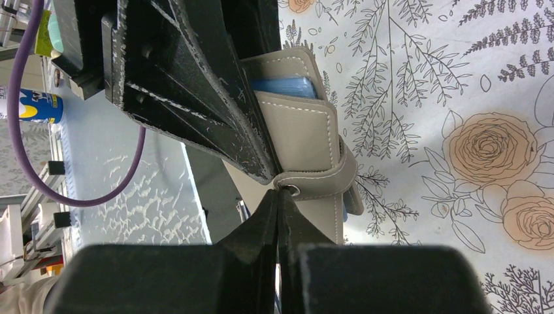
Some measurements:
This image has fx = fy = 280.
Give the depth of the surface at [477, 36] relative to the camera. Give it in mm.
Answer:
approx. 154 mm
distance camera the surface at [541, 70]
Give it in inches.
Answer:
approx. 5.4 in
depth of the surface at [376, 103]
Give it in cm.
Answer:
approx. 18.7 cm
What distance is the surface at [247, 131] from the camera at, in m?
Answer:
approx. 0.122 m
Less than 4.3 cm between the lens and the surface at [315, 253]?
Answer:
yep
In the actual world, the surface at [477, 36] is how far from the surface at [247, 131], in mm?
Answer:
approx. 138 mm
